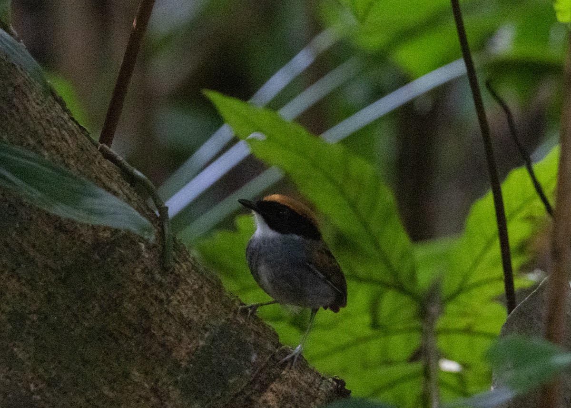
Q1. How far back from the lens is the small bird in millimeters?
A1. 758 mm

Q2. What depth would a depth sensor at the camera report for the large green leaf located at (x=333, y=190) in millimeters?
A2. 681 mm

